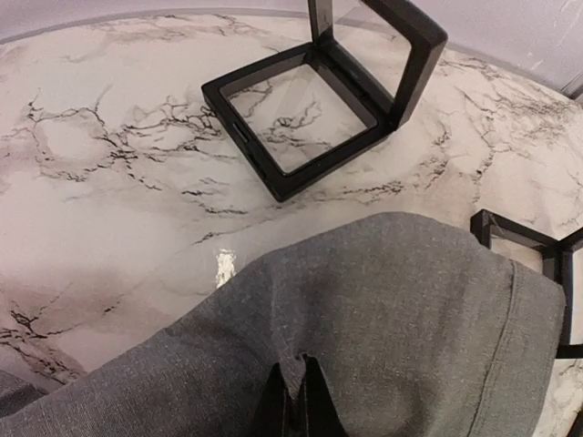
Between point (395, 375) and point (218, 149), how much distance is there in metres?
0.118

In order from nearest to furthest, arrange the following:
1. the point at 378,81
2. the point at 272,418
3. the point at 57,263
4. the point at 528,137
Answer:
the point at 272,418, the point at 57,263, the point at 378,81, the point at 528,137

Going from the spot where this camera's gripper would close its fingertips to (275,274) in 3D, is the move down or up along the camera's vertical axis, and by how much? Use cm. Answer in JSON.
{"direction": "up", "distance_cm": 3.2}

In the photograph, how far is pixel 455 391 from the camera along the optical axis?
0.289ft

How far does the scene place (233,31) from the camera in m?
0.168

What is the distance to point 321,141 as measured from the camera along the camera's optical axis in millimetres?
146

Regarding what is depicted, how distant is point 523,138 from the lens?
172 millimetres

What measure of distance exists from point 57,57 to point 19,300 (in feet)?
0.500

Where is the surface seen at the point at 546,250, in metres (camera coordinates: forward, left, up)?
(0.141, -0.155, -0.020)

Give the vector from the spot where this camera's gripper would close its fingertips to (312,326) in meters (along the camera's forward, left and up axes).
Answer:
(0.002, -0.008, 0.017)

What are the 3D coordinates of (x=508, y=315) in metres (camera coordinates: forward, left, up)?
(0.098, -0.088, -0.039)

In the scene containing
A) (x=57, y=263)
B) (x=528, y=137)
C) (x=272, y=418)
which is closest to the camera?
(x=272, y=418)

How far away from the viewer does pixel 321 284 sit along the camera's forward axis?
0.105 metres

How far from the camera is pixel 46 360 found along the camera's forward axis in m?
0.100

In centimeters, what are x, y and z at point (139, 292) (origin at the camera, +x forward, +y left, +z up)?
(11.6, 5.8, -3.1)

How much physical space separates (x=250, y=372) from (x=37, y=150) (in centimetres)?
15.2

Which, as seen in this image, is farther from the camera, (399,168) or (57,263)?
(399,168)

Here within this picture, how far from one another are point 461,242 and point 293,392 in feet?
0.291

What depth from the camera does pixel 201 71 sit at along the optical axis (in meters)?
0.155

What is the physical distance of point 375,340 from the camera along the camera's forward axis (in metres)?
0.093

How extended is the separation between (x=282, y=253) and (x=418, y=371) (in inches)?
2.53

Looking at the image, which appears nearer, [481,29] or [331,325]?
[331,325]

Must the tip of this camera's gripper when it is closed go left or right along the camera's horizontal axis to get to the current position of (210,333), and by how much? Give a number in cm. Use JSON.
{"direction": "left", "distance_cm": 2.5}

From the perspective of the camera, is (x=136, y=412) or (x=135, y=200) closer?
(x=136, y=412)

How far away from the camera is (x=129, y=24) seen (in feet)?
0.539

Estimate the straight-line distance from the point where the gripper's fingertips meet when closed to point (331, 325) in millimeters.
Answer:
22

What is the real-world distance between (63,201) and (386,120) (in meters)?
0.161
